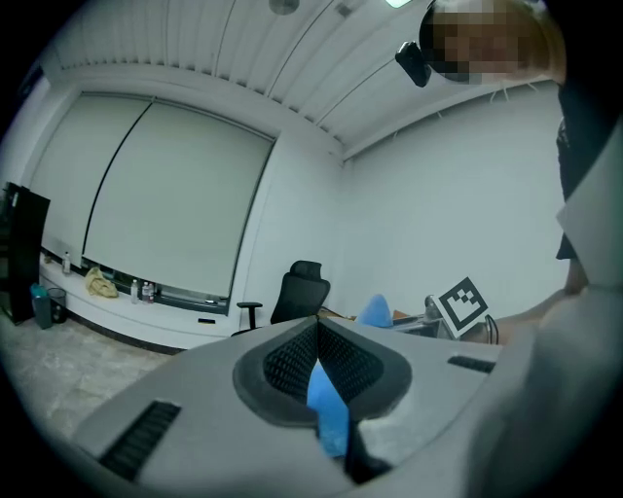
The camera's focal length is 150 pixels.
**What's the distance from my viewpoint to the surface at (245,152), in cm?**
142.5 centimetres

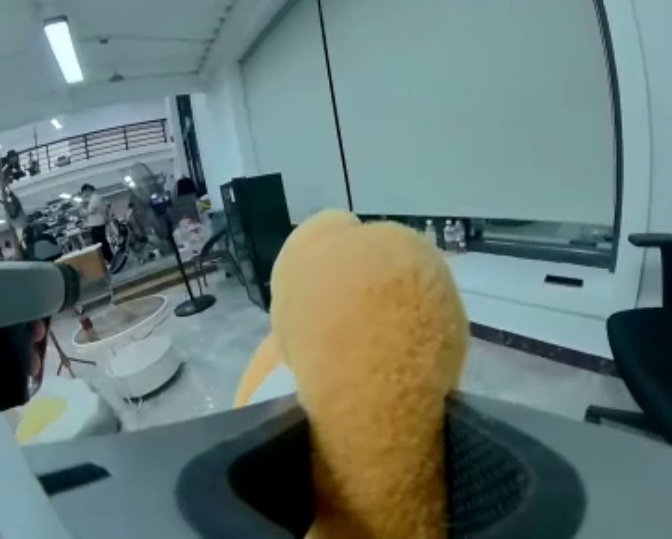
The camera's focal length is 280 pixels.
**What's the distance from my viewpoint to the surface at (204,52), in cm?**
295.9 centimetres

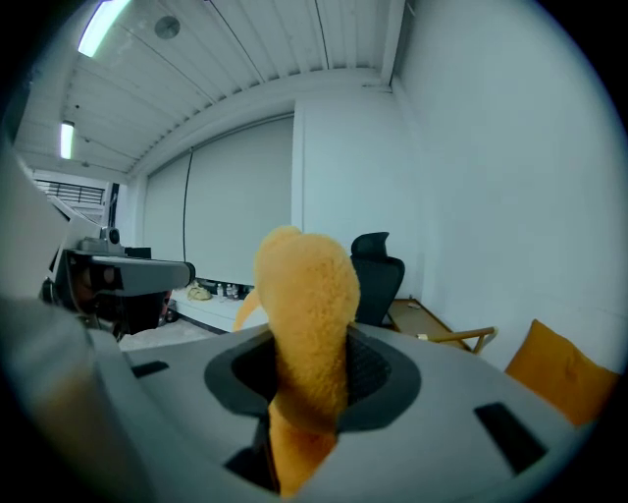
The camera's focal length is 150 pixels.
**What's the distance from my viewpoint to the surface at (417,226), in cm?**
96.1 centimetres

